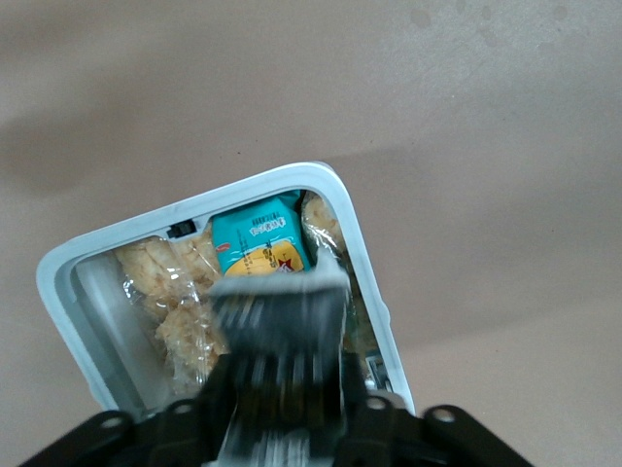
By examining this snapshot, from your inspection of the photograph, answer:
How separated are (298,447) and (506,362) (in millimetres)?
241

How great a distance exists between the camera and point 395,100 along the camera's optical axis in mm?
258

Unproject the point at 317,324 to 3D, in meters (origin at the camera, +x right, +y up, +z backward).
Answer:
(0.002, -0.035, -0.148)

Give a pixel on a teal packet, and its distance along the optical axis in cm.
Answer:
(258, 244), 18.3 cm

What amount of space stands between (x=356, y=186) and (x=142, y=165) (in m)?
0.160

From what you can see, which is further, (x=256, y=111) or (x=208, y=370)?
(x=256, y=111)

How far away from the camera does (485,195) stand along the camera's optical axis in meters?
0.270

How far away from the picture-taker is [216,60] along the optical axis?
0.259m

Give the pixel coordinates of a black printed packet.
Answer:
(283,322)

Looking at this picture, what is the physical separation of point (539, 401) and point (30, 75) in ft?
1.528

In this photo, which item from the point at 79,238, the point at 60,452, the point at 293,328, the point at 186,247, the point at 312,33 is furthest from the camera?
the point at 312,33

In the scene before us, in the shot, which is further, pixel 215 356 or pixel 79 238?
pixel 215 356

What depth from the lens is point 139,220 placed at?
0.173m

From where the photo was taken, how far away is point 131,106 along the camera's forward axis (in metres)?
0.270

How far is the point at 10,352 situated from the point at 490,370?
16.08 inches

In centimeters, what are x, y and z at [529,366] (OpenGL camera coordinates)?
(17.3, -10.5, -29.9)

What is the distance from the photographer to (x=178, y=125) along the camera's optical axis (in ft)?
0.893

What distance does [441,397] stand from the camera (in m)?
0.305

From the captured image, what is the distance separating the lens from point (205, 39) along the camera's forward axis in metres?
0.256
